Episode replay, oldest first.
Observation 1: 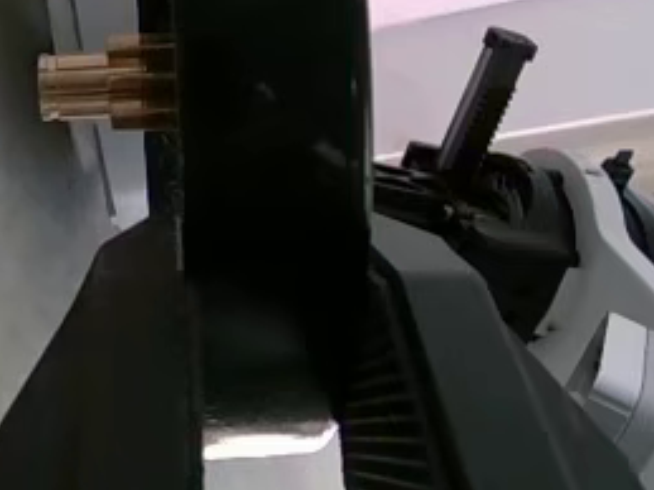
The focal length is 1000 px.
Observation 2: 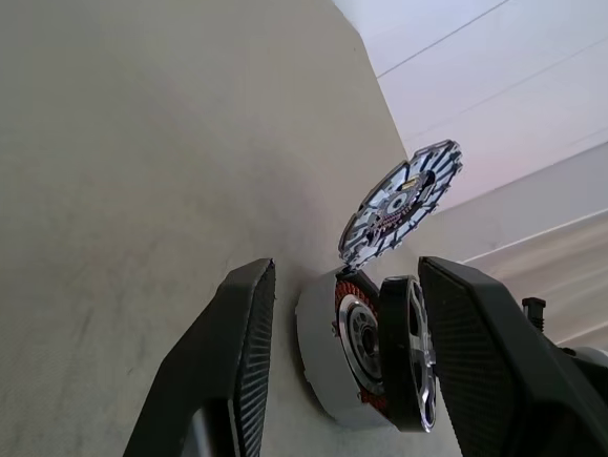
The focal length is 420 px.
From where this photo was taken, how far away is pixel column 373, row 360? about 225mm
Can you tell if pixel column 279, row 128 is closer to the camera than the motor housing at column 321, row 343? no
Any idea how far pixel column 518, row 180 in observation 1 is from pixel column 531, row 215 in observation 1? about 14mm
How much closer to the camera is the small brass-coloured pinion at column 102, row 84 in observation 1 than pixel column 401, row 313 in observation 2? 124mm
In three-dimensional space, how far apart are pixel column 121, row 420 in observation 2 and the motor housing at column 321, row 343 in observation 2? about 112mm
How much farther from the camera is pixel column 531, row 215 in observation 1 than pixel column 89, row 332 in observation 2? 141mm
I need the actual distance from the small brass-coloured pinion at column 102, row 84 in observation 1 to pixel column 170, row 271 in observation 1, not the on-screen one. about 33mm
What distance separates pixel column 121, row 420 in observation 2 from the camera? about 120mm
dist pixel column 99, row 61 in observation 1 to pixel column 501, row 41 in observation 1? about 190mm
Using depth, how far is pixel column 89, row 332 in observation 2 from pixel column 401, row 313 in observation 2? about 156mm
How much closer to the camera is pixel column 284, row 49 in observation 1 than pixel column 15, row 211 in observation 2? 43mm
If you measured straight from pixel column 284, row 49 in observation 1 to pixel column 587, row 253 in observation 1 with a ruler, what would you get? about 193mm
